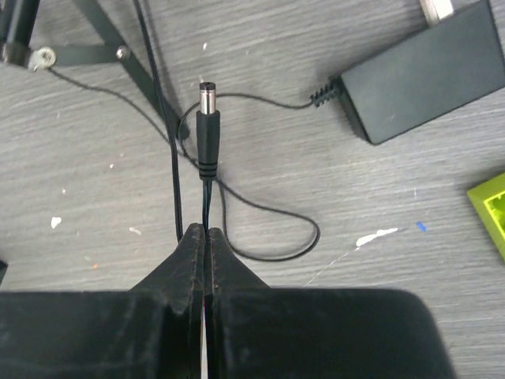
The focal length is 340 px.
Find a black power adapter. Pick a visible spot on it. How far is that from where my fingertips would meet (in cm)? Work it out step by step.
Where the fingertips would meet: pixel (205, 235), depth ≈ 14.9 cm
Black power adapter: pixel (440, 70), depth ≈ 16.8 cm
Forward = object depth - fingertip depth = 16.8 - 14.9 = 1.9 cm
Right of the fingertips ≈ 11.6 cm
Down from the fingertips ≈ -7.9 cm
Distance = sqrt(forward^2 + right^2 + down^2) = sqrt(1.9^2 + 11.6^2 + (-7.9)^2) = 14.2 cm
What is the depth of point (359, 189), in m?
0.219
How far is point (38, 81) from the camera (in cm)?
23.5
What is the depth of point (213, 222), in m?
0.241
